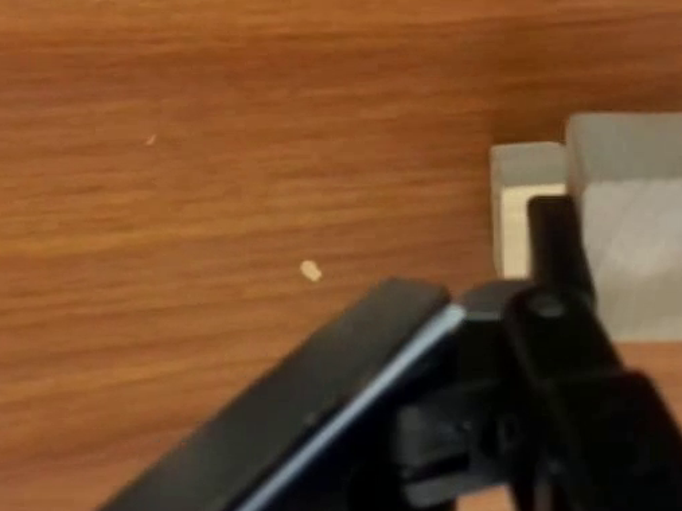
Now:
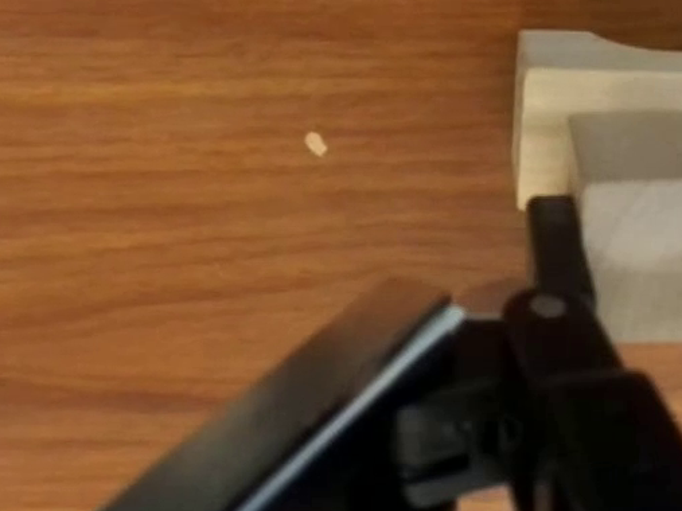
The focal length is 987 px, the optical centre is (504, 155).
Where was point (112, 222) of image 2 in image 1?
[125, 358]
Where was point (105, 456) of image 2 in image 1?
out of view
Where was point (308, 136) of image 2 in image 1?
[304, 264]
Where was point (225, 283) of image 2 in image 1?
hidden
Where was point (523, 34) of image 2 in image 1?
[495, 150]
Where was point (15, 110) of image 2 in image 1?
[30, 264]
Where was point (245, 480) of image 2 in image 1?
on the gripper
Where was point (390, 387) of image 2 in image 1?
on the gripper
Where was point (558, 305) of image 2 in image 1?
on the gripper
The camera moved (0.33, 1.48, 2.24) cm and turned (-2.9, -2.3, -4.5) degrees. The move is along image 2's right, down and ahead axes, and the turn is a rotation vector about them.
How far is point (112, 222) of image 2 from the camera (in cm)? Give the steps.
In image 1: (125, 358)
Lens distortion: small
With the camera's turn undone = (125, 358) rotated by (2.9, 2.3, 4.5) degrees = (160, 276)
Disparity in y = 276 - 222 = 54 px
Pixels from centre = 276 - 155 = 121 px
Depth = (focal length * move down - pixels from centre * move ahead) / disparity = (987 * 1.48 - 121 * 2.24) / 54 = (1460.76 - 271.04) / 54 = 1189.72 / 54 = 22.0 cm
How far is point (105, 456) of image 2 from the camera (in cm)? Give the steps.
In image 1: out of view, so can't triangulate
Depth ≈ 24.7 cm
